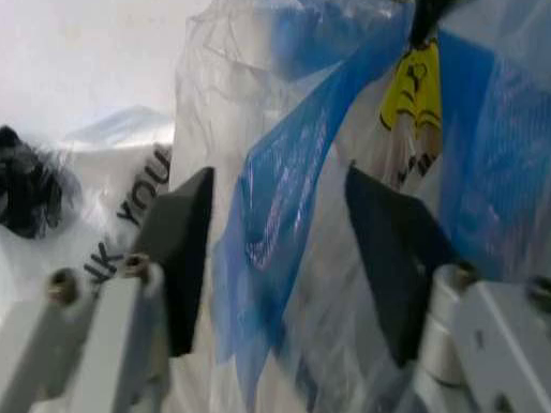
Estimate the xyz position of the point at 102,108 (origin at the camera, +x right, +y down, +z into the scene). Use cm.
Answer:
(-23.2, -9.8, 44.9)

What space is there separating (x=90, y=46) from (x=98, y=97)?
0.062 metres

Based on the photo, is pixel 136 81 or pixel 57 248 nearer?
pixel 57 248

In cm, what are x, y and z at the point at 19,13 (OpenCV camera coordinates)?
(-33.0, -18.7, 42.0)

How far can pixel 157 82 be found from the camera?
506 mm

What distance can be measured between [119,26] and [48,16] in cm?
9.2

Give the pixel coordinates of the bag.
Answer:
[281, 203]

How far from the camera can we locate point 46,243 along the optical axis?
34.0cm

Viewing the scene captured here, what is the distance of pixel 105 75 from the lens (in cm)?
46.3

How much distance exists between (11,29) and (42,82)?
6.4 centimetres

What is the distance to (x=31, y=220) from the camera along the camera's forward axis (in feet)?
1.102

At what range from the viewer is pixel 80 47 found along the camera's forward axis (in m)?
0.454

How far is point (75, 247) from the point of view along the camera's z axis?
35.3 centimetres

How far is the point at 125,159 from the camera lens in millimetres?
402

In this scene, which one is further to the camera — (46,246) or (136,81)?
(136,81)

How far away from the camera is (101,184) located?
15.39 inches

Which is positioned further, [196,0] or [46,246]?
[196,0]

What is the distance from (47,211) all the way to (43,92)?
5.42 inches
